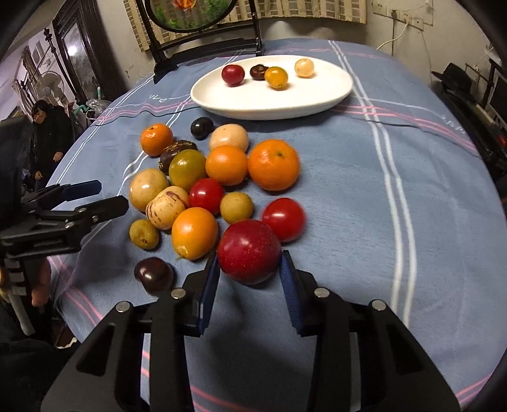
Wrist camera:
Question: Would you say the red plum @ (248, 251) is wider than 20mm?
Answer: Yes

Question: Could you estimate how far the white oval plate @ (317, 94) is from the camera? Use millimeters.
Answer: About 249mm

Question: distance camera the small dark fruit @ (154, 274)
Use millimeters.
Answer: About 125mm

